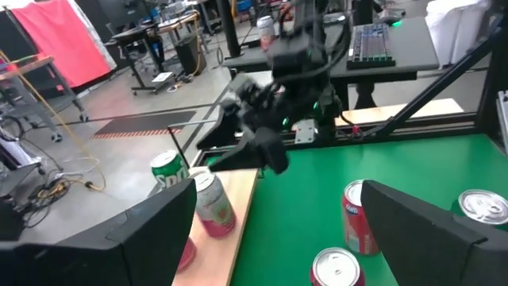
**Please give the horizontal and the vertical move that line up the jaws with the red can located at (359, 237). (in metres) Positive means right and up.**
(+0.151, -0.218)

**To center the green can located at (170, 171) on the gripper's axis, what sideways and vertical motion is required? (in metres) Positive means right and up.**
(-0.182, -0.167)

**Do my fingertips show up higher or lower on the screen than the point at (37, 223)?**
higher

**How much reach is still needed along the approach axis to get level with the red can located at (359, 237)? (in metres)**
0.234

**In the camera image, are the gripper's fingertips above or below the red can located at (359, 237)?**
above

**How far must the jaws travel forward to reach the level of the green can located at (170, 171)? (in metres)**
0.364

